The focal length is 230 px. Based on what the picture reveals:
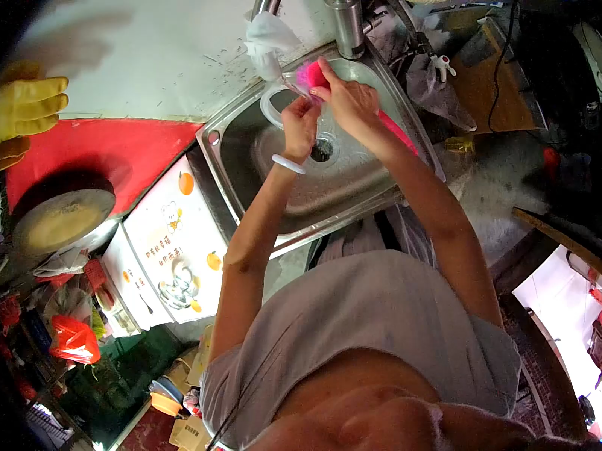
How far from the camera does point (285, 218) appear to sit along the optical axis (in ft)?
2.403

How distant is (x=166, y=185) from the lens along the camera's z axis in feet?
2.093

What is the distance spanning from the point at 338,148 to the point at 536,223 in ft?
4.720

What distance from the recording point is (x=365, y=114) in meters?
0.290

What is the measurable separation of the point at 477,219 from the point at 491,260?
311 mm

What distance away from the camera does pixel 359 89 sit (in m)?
0.290

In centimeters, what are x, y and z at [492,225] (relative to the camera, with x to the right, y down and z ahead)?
(112.5, -0.2, 102.0)

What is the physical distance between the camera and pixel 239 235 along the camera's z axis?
0.349 m

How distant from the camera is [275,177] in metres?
0.356

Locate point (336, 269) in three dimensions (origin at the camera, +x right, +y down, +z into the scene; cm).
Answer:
(4.9, 6.2, 32.1)

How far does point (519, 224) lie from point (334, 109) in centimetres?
145.8

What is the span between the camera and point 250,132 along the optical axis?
0.641 m

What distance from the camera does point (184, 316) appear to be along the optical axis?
2.573 ft

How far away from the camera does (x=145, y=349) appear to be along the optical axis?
1.837 meters

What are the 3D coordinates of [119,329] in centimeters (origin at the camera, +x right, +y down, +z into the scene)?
(-109.6, 60.4, 94.6)

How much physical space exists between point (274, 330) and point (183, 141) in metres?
0.539

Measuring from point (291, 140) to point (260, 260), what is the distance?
19.4 cm

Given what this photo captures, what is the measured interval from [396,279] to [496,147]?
126.3cm
